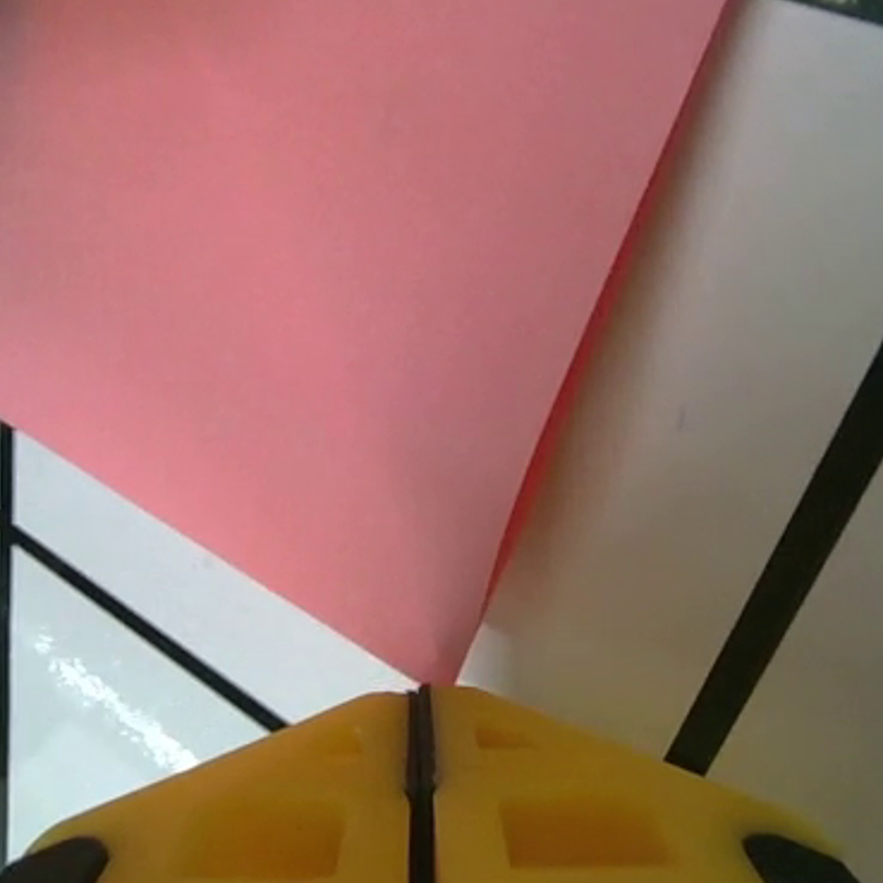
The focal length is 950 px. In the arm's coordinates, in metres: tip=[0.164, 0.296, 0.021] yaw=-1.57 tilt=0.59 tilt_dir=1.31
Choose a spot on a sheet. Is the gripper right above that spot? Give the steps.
Sheet: at (285, 211)
Spot straight below the gripper: (479, 678)
Gap right in the picture ≈ -0.020 m
Gap up in the picture ≈ 0.049 m
Picture right, in the arm's axes = (cos(yaw), sin(yaw)) = (cos(-1.57), sin(-1.57)) = (0.001, -1.000)
Picture up, in the arm's axes = (-sin(yaw), cos(yaw)) = (1.000, 0.001)
Move = gap right × picture right + gap up × picture up = -0.020 × (0.001, -1.000) + 0.049 × (1.000, 0.001) = (0.049, 0.020) m
Goal = tip + move = (0.164, 0.296) + (0.049, 0.020) = (0.213, 0.316) m
Length of the move = √(0.049² + 0.020²) = 0.053 m
Lined up (within 0.02 m)? 0.053 ≥ 0.02, so no
